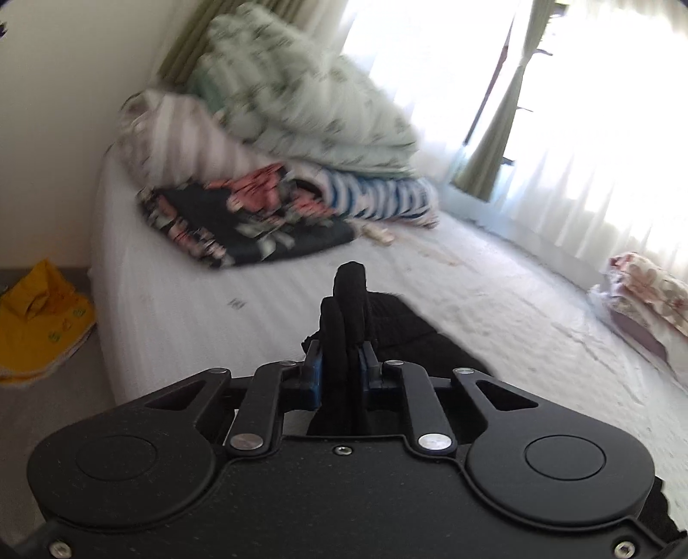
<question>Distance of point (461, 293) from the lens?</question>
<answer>It's roughly 51.3 cm from the lens.</answer>
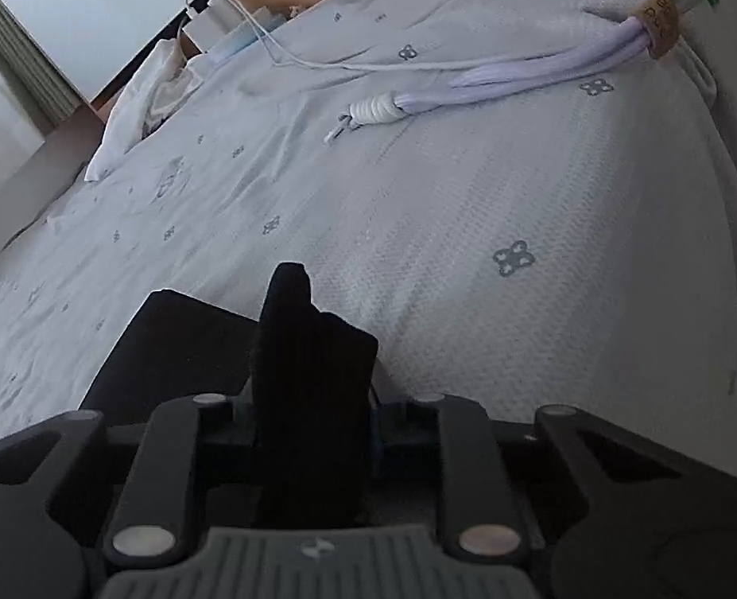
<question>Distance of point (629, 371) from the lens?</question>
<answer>It's roughly 13.6 cm from the lens.</answer>
